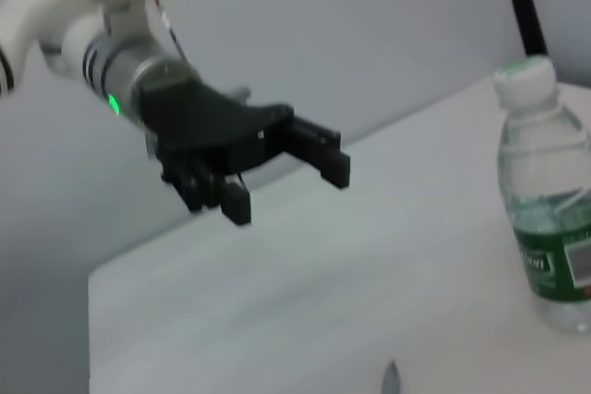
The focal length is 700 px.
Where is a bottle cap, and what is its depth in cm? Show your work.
Position in the image: (526, 83)
Edge pixels: (519, 61), (534, 105)
Span in pixels = √((534 - 519)² + (105 - 61)²) = 46 px
Real span ≈ 2.8 cm
Depth = focal length × real span / span in pixels = 700 × 2.8 / 46 = 42.6 cm
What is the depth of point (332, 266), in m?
0.65
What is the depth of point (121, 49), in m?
0.52
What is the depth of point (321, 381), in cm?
51.0
